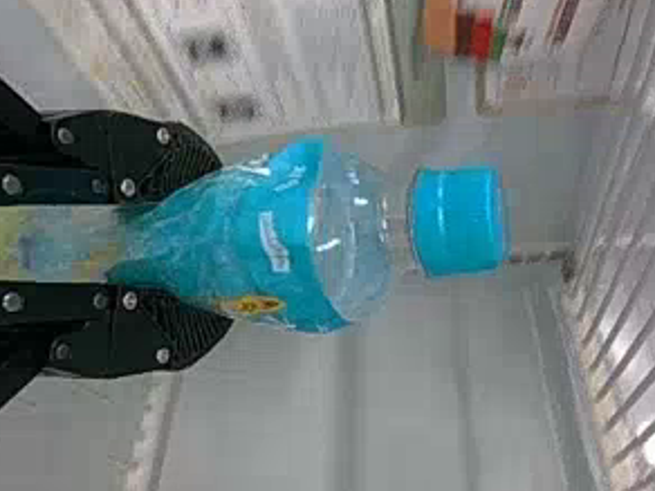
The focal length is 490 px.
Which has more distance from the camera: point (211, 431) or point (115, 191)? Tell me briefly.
point (211, 431)
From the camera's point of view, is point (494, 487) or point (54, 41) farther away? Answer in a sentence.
That would be point (494, 487).
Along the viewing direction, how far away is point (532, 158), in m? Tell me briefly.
0.250 m.
